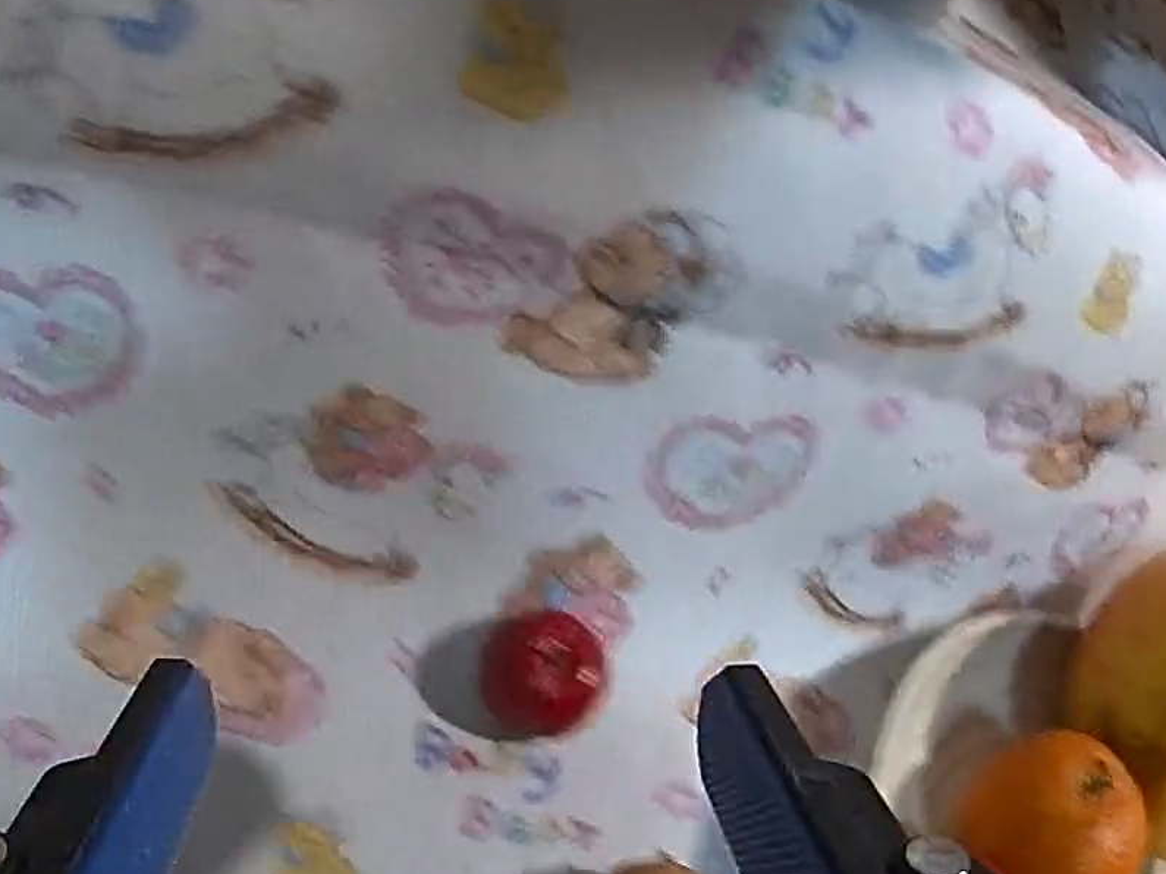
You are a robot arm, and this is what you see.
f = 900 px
The dark red fruit at x=540, y=663 is the goal: which vertical direction on screen gets the tangerine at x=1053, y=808 there?
Options: up | down
Answer: up
Is the measured width of the dark red fruit at x=540, y=663 above 6 cm?
Options: No | Yes
Answer: No
In image coordinates, is the tangerine located right or left of the dark red fruit at x=540, y=663?
Options: left | right
Answer: right
